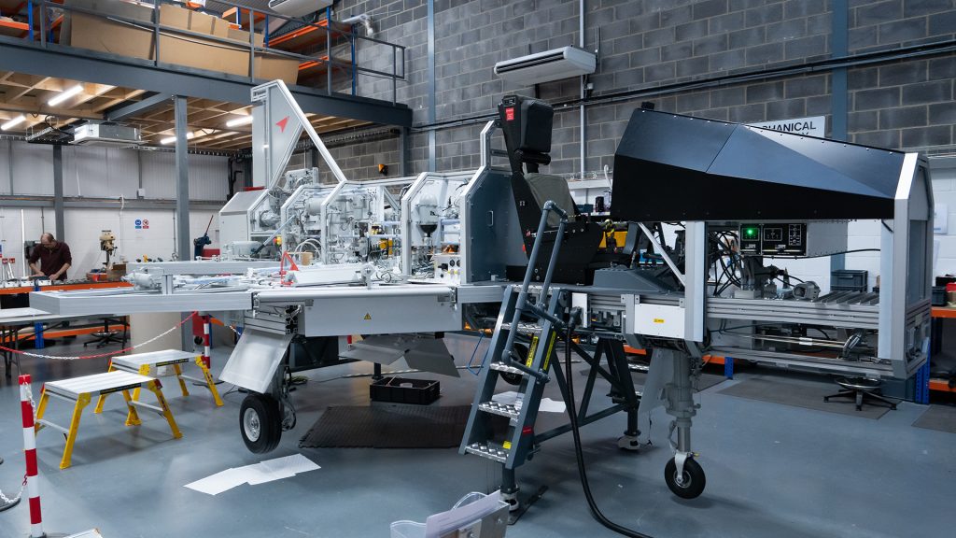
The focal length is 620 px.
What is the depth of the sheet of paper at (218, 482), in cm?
376.4
